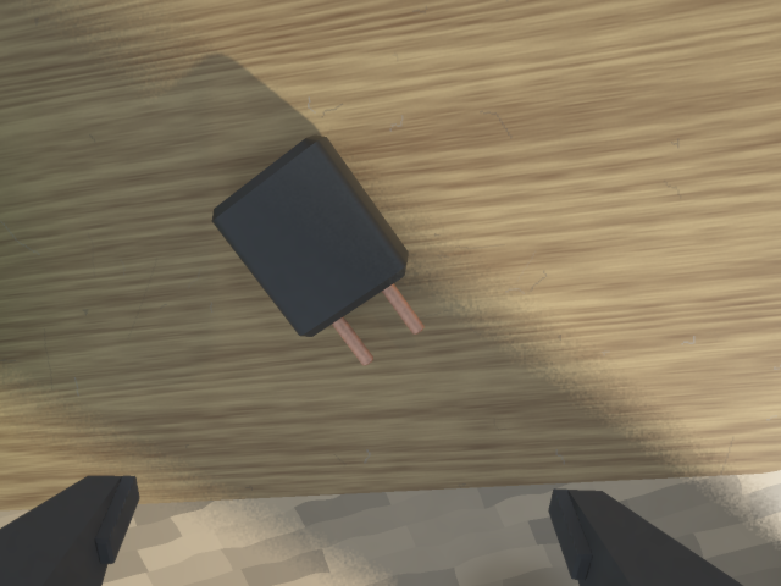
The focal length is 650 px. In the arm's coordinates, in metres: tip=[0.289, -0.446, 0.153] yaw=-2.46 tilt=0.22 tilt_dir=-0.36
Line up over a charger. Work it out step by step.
Charger: pixel (316, 242)
Where the gripper would land: (382, 306)
Offset right in the picture ≈ -0.017 m
Offset up in the picture ≈ 0.024 m
Picture right, in the arm's axes = (cos(yaw), sin(yaw)) = (cos(-2.46), sin(-2.46)) = (-0.777, -0.630)
Picture up, in the arm's axes = (-sin(yaw), cos(yaw)) = (0.630, -0.777)
Move = offset right × picture right + offset up × picture up = -0.017 × (-0.777, -0.630) + 0.024 × (0.630, -0.777) = (0.028, -0.008) m
Target = tip + move = (0.289, -0.446) + (0.028, -0.008) = (0.317, -0.454) m
Distance to move = √(0.028² + (-0.008)²) = 0.029 m
Lined up before the move (within 0.02 m)? 0.029 ≥ 0.02, so no
